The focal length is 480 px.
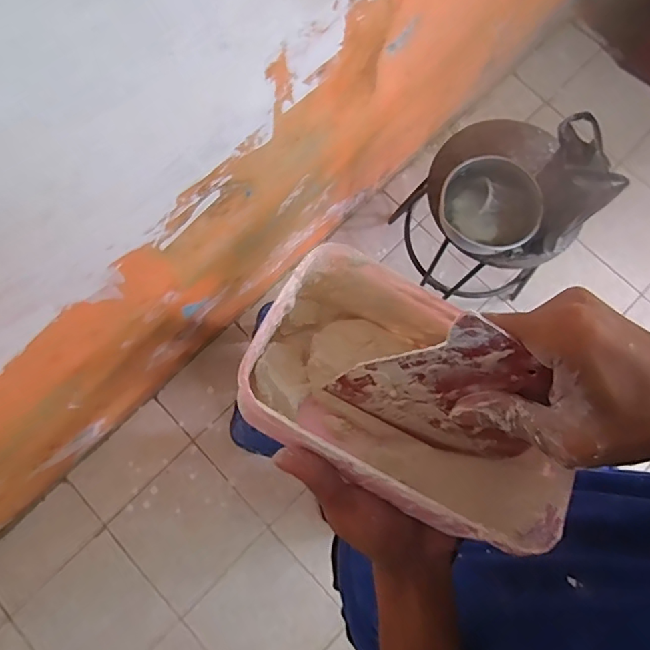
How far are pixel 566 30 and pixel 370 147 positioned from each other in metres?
0.948

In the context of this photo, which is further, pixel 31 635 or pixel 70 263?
pixel 31 635

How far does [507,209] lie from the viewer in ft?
3.140

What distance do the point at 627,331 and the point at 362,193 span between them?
1.221 meters

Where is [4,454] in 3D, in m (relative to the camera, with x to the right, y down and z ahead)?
(-0.613, 0.245, 0.929)

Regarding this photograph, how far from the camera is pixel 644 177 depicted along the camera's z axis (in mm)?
1542

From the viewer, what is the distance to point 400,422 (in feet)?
0.988

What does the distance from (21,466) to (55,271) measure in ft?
2.084

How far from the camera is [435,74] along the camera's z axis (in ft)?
3.520

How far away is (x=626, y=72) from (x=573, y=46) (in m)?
0.199

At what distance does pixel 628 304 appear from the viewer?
4.748 feet

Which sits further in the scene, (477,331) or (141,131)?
(141,131)

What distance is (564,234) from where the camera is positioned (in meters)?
0.894

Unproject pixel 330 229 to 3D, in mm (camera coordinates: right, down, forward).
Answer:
(16, -284, 1415)

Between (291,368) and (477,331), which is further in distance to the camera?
(291,368)

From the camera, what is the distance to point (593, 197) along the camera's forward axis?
2.677 ft

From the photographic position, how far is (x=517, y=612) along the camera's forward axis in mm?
308

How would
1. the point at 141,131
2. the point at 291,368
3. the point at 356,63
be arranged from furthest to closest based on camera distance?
the point at 356,63, the point at 141,131, the point at 291,368

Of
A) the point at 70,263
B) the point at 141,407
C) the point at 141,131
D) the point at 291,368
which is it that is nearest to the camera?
the point at 291,368

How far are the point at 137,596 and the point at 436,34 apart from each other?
1.449 meters

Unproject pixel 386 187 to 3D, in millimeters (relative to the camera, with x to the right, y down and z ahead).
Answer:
(188, -428, 1477)

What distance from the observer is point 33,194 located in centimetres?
46.3

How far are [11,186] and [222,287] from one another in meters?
0.644
